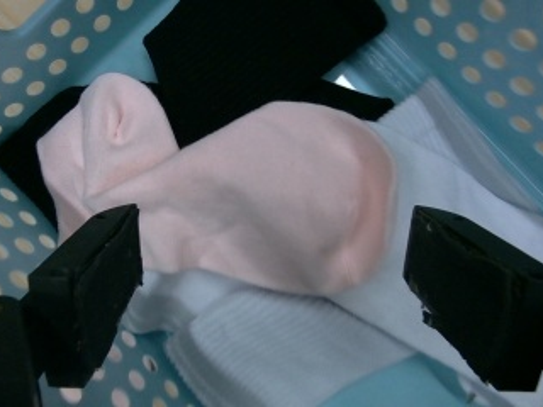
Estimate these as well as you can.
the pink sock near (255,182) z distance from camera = 0.14 m.
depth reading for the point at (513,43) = 0.14 m.
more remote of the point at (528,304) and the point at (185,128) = The point at (185,128).
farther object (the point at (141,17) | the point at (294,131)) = The point at (141,17).
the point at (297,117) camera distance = 0.14 m.
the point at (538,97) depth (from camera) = 0.15 m.
